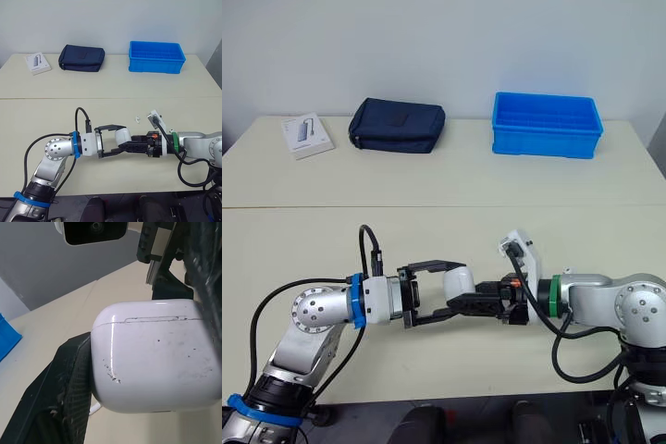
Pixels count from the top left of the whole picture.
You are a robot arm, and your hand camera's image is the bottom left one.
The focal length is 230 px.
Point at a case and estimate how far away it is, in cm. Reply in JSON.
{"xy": [158, 355], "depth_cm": 7.7}
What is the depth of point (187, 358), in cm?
7.7
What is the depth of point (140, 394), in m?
0.076
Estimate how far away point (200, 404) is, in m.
0.078
